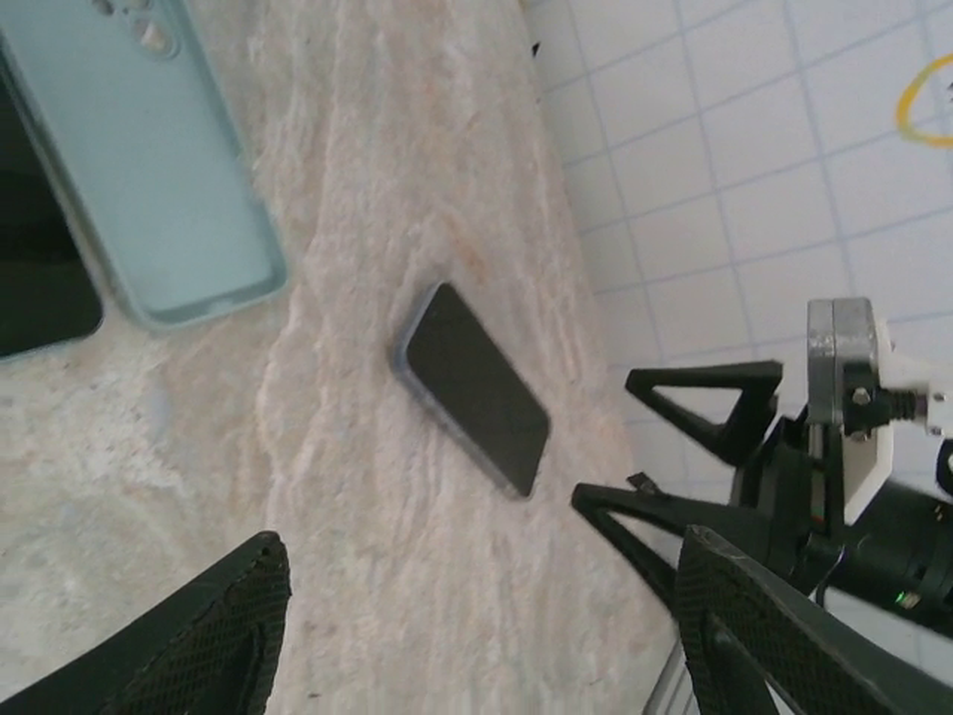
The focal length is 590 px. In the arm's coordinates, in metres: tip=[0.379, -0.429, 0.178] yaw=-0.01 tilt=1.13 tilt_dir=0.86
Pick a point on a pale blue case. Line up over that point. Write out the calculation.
Pale blue case: pixel (163, 179)
Going straight down, the gripper lands at: (75, 547)
Gap right in the image ≈ 0.007 m
Gap up in the image ≈ 0.143 m
Image right, in the arm's axes = (cos(yaw), sin(yaw)) = (cos(-0.01), sin(-0.01)) = (1.000, -0.010)
Image up, in the arm's axes = (-sin(yaw), cos(yaw)) = (0.010, 1.000)
Move = gap right × image right + gap up × image up = 0.007 × (1.000, -0.010) + 0.143 × (0.010, 1.000) = (0.008, 0.143) m
New position = tip + move = (0.379, -0.429) + (0.008, 0.143) = (0.387, -0.286) m
Distance to move = √(0.008² + 0.143²) = 0.143 m
Lined up already (within 0.02 m)? 0.143 ≥ 0.02, so no
